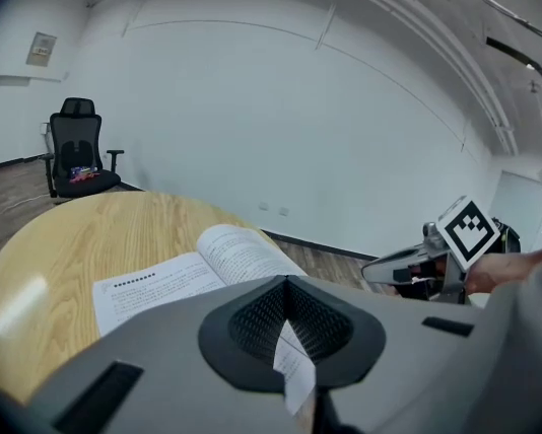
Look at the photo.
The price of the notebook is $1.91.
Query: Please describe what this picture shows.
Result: The picture shows a wide-angle view over a gripper toward an open book on a wooden table, with a black office chair in the background and another hand-held device bearing a black-and-white marker on the right.
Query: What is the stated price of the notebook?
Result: The stated price of the notebook is $1.91.
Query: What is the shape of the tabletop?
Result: The tabletop has a rounded shape.
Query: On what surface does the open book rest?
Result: A light wooden table
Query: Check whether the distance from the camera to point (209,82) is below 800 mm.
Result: Nope.
